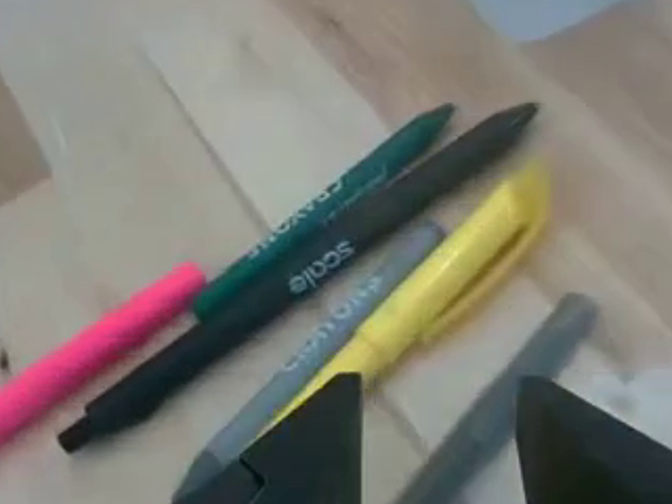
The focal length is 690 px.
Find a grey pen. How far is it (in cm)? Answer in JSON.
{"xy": [334, 332], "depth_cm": 16.6}
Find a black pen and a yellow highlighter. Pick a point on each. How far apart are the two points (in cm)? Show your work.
Black pen: at (370, 219), depth ≈ 17.4 cm
Yellow highlighter: at (488, 244), depth ≈ 16.3 cm
Difference in the image plane ≈ 2.9 cm
Depth difference = 17.4 - 16.3 = 1.1 cm
Straight-line distance = √(difference in the image plane² + depth difference²) = √(2.9² + 1.1²) = 3.1 cm
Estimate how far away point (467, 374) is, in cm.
15.8
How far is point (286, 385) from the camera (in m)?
0.162
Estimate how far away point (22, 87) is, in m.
0.223
